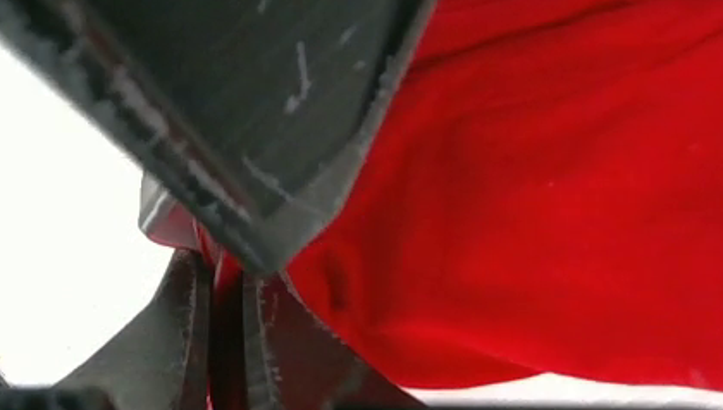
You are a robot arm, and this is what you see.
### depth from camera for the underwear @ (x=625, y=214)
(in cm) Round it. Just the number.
18

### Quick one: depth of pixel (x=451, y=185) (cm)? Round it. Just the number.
18

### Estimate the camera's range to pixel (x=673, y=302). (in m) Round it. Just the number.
0.19

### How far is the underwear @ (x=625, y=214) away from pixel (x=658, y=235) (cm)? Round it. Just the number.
1

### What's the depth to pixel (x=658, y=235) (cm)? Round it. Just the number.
18

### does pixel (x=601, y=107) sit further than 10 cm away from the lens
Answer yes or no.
Yes.

